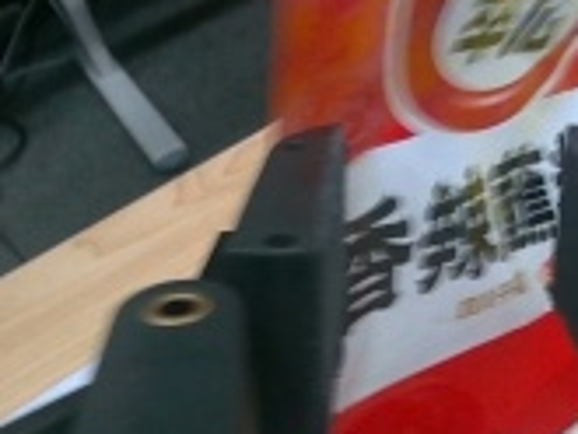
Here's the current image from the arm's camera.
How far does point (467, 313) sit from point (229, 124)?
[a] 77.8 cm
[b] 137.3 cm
b
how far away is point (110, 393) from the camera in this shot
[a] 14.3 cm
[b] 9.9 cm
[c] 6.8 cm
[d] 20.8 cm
c
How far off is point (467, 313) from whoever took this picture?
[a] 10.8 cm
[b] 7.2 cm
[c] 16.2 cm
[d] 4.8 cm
c
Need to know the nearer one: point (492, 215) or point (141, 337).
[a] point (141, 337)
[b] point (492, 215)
a
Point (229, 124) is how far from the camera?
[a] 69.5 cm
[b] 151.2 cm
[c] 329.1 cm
b
